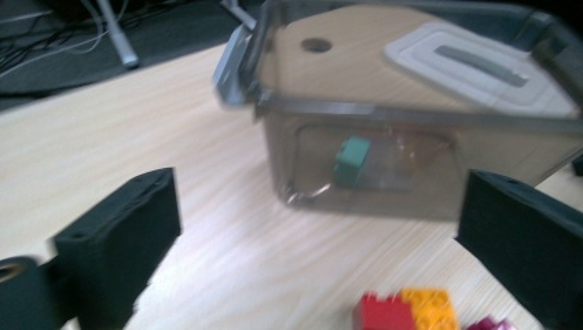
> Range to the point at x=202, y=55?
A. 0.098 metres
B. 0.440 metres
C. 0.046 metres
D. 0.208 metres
B
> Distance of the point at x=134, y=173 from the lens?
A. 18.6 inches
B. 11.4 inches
B
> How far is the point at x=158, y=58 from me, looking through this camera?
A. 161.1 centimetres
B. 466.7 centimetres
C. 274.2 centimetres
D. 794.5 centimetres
A
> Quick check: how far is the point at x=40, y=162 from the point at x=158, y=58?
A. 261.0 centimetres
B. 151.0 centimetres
B
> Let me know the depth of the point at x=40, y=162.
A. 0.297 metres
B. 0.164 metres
A
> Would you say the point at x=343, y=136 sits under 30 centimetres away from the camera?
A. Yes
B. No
A
